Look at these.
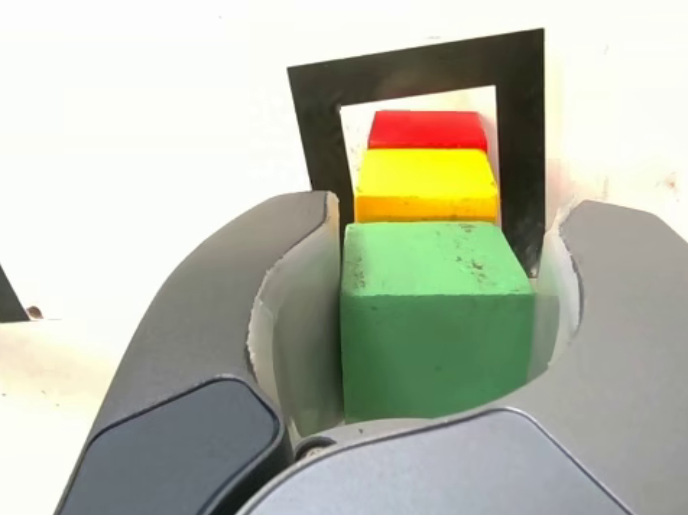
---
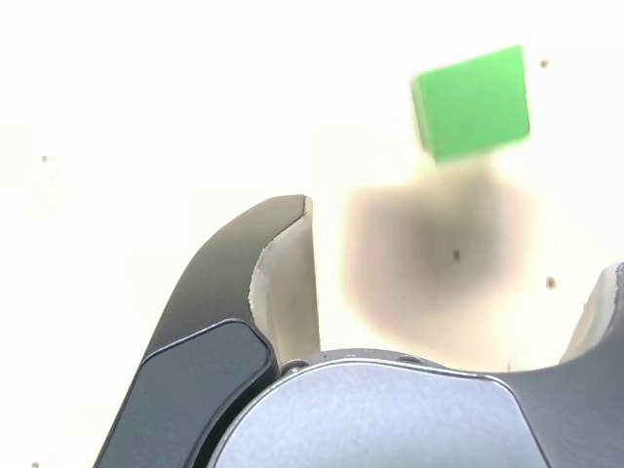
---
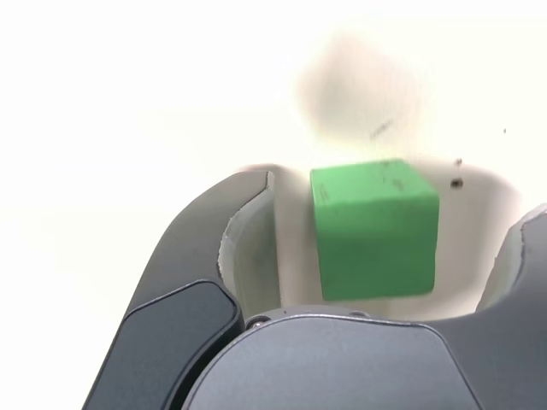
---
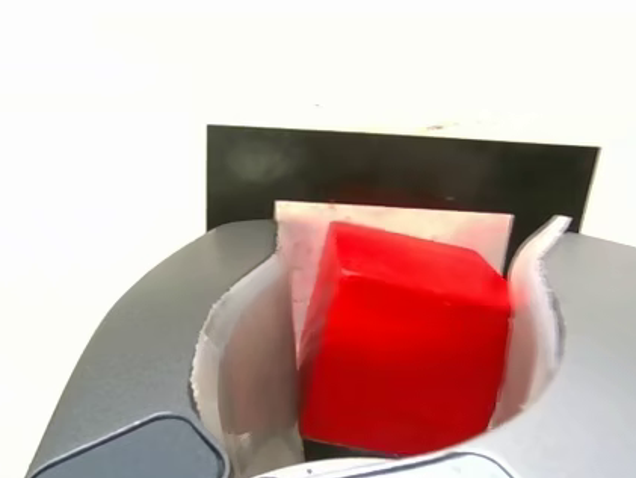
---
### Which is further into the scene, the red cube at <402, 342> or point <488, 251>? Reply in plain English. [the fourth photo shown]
Of the red cube at <402, 342> and point <488, 251>, the one with the larger depth is point <488, 251>.

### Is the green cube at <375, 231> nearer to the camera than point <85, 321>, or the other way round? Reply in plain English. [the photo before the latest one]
Comparing point <85, 321> and the green cube at <375, 231>, the smaller distance from the camera belongs to the green cube at <375, 231>.

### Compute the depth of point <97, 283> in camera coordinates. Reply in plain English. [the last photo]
The camera sees point <97, 283> at a depth of 16.1 cm.

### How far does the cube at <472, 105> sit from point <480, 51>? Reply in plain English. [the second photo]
Taking depth into account, point <480, 51> and the cube at <472, 105> are 4.7 cm apart.

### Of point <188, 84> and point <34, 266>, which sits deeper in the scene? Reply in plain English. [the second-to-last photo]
Between point <188, 84> and point <34, 266>, the greater distance from the camera belongs to point <34, 266>.

